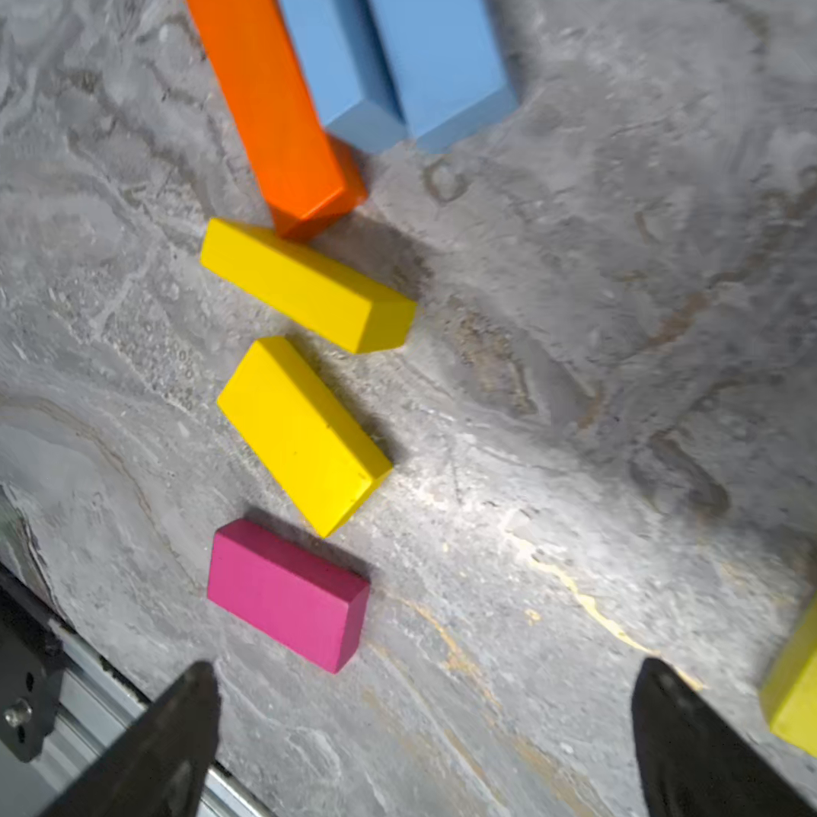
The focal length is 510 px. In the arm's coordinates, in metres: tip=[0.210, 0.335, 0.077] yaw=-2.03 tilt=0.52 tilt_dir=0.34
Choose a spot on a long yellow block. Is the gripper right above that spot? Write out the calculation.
Long yellow block: at (293, 420)
Where the gripper would land: (520, 549)
Gap right in the image ≈ -0.075 m
Gap up in the image ≈ 0.036 m
Image right, in the arm's axes = (cos(yaw), sin(yaw)) = (cos(-2.03), sin(-2.03)) = (-0.443, -0.896)
Image up, in the arm's axes = (-sin(yaw), cos(yaw)) = (0.896, -0.443)
Move = gap right × image right + gap up × image up = -0.075 × (-0.443, -0.896) + 0.036 × (0.896, -0.443) = (0.065, 0.051) m
Target = tip + move = (0.210, 0.335) + (0.065, 0.051) = (0.275, 0.386) m
Distance to move = √(0.065² + 0.051²) = 0.083 m
Lined up (within 0.02 m)? 0.083 ≥ 0.02, so no
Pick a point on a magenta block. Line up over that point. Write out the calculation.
Magenta block: at (282, 588)
Where the gripper would land: (520, 549)
Gap right in the image ≈ -0.083 m
Gap up in the image ≈ -0.022 m
Image right, in the arm's axes = (cos(yaw), sin(yaw)) = (cos(-2.03), sin(-2.03)) = (-0.443, -0.896)
Image up, in the arm's axes = (-sin(yaw), cos(yaw)) = (0.896, -0.443)
Move = gap right × image right + gap up × image up = -0.083 × (-0.443, -0.896) + (-0.022) × (0.896, -0.443) = (0.017, 0.084) m
Target = tip + move = (0.210, 0.335) + (0.017, 0.084) = (0.227, 0.419) m
Distance to move = √(0.017² + 0.084²) = 0.086 m
Lined up already (within 0.02 m)? 0.086 ≥ 0.02, so no
